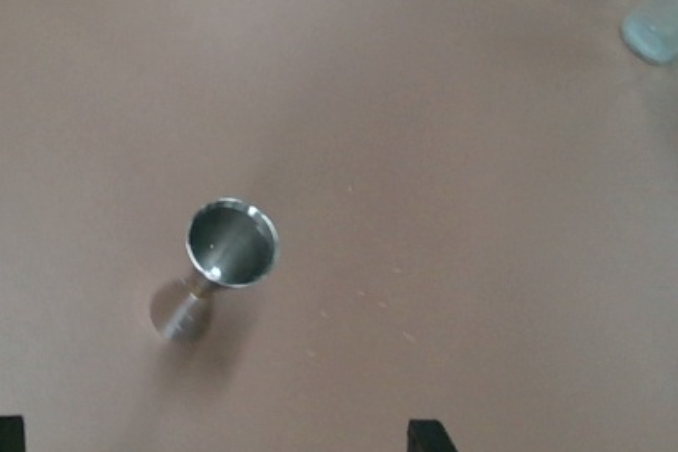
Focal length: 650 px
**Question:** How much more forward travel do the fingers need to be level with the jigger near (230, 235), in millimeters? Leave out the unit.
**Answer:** 200

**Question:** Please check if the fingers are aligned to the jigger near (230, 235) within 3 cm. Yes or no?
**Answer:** Yes.

